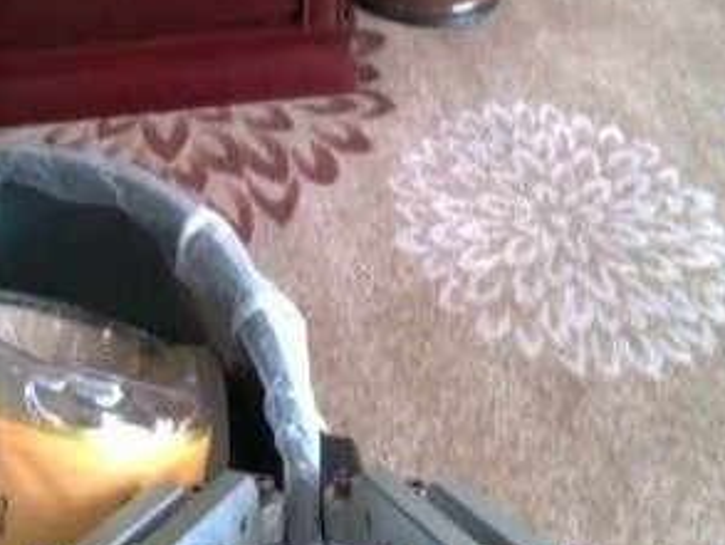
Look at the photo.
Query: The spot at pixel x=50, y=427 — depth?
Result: 14.4cm.
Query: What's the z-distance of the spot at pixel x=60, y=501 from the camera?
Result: 14.4cm.
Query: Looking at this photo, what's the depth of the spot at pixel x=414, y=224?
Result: 80.5cm.
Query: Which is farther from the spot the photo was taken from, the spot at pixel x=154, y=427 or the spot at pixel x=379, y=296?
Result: The spot at pixel x=379, y=296.
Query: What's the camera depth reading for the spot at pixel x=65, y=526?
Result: 14.5cm.
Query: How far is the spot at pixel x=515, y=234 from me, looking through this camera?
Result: 80.8cm.
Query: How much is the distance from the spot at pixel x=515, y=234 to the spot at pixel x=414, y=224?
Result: 9.7cm.
